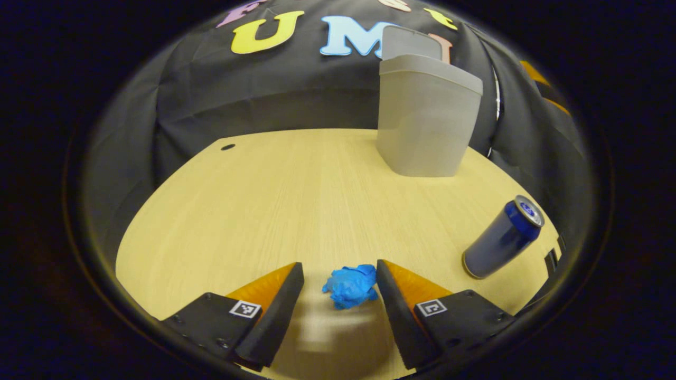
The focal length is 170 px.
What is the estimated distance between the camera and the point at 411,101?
24.5 cm

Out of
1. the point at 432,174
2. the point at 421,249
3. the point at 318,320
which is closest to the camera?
the point at 318,320

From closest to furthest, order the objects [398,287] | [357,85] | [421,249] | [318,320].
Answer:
[398,287] < [318,320] < [421,249] < [357,85]

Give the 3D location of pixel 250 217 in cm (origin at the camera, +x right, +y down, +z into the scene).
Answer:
(-13.7, 4.0, 24.5)

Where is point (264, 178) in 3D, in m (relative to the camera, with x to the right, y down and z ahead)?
(-0.152, -0.040, 0.340)

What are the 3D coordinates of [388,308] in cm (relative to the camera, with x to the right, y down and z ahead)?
(3.8, 9.1, 9.0)

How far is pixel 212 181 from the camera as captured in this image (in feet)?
1.089

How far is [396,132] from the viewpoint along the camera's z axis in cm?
31.2

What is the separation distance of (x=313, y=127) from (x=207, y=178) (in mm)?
495

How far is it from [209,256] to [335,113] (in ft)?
2.264

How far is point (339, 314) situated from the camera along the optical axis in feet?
0.428

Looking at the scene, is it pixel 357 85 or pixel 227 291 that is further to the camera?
pixel 357 85

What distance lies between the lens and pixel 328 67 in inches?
19.03

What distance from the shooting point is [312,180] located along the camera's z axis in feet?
1.093

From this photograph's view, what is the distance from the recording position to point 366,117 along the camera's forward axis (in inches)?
25.35

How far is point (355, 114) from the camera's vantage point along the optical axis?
2.081 feet

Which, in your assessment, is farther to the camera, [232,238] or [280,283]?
[232,238]

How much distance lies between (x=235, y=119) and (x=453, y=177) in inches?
34.67

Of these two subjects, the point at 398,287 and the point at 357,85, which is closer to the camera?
the point at 398,287

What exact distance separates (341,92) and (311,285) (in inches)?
28.07

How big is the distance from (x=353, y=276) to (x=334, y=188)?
20.7 centimetres

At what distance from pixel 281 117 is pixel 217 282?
0.704 meters

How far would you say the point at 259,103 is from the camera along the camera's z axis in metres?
0.573
